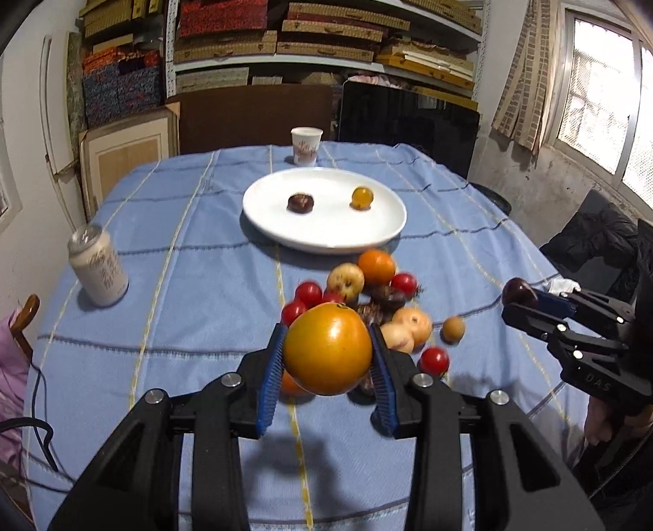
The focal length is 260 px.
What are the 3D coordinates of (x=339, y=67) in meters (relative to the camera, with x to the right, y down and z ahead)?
(0.075, -1.142, 1.183)

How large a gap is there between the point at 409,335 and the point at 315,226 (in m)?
0.226

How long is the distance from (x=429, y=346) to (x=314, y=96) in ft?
4.507

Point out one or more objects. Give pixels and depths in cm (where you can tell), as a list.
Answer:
- white plate (326, 238)
- white paper cup (305, 145): 55.0 cm

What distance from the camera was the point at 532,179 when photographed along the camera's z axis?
3.830ft

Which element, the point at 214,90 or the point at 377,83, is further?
the point at 377,83

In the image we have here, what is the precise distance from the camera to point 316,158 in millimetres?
591

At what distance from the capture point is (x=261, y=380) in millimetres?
78

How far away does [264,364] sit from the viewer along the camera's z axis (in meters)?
0.088

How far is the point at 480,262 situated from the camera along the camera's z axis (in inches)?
14.88

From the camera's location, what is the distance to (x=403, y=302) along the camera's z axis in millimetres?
272

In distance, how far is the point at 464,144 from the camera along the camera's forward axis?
4.863 feet

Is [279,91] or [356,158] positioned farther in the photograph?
[279,91]

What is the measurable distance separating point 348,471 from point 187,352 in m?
0.186

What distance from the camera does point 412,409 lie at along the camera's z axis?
6.7cm

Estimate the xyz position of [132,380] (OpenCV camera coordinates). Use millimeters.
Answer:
(-192, 114, 186)

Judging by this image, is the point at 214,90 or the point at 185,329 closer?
the point at 185,329

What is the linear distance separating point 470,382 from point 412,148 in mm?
728
